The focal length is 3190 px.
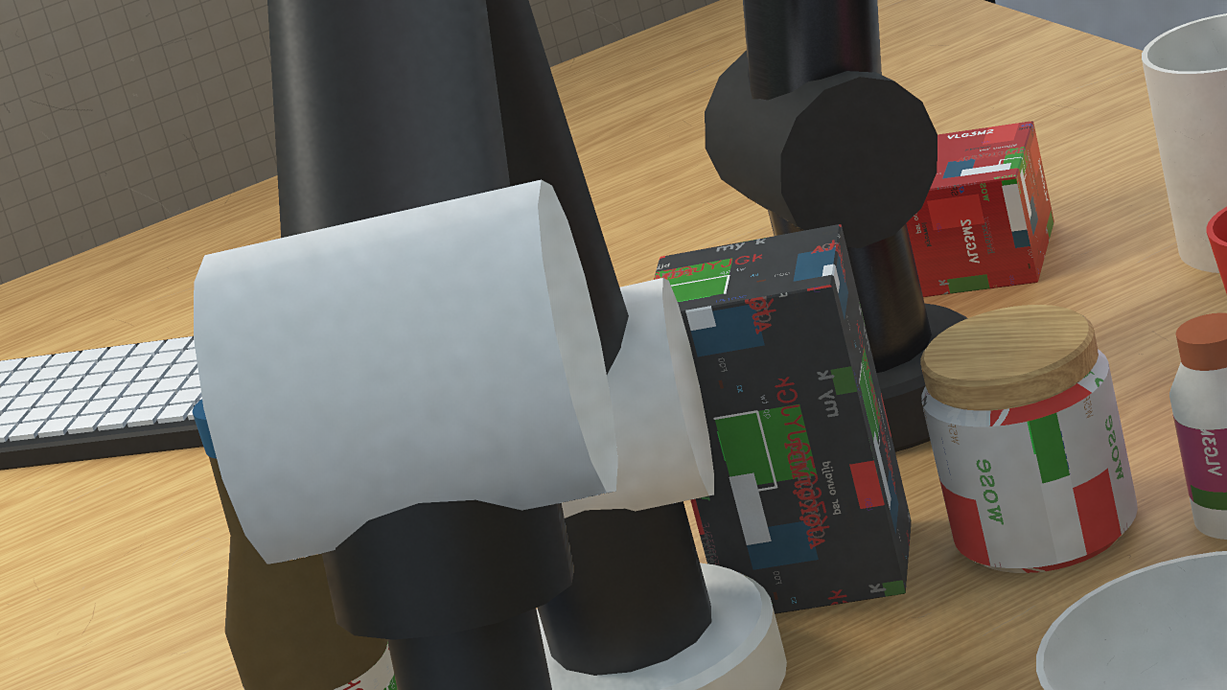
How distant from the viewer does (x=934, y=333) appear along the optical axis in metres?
1.594

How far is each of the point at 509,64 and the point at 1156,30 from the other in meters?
3.114

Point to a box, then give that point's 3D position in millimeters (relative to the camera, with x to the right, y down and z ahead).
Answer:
[792, 421], at (79, 34, 1402)

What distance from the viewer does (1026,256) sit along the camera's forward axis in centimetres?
170.0

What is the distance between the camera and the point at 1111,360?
159.7 centimetres

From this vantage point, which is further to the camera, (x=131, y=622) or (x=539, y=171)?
(x=131, y=622)

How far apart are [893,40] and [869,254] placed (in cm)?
59.7

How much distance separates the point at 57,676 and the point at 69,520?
18.2 cm

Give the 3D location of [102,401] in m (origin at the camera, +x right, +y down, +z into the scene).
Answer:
(-0.295, 0.032, 1.836)

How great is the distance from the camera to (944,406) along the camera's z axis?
1.406 meters

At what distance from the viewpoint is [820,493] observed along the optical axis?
1415 mm

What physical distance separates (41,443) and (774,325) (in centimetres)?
58.4

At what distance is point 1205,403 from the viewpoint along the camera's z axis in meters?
1.380

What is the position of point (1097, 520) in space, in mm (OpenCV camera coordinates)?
(214, 78, 1409)

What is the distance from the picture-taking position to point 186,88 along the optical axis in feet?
7.005

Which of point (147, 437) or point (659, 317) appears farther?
point (147, 437)

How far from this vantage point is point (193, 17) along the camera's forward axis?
2.124 meters

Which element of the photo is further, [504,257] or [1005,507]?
[1005,507]
